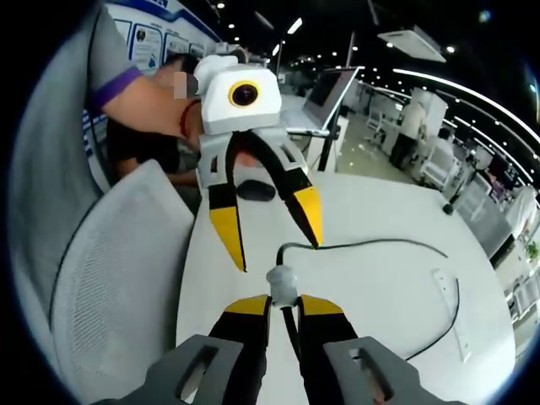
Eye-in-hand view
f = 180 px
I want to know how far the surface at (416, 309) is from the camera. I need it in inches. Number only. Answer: 9.8
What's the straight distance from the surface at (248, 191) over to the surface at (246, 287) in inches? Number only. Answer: 9.4
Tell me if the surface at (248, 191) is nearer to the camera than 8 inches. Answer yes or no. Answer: No
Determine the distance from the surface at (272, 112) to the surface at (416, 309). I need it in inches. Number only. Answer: 17.2
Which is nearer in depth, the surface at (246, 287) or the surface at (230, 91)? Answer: surface at (230, 91)
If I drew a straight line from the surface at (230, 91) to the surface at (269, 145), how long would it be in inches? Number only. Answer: 2.5
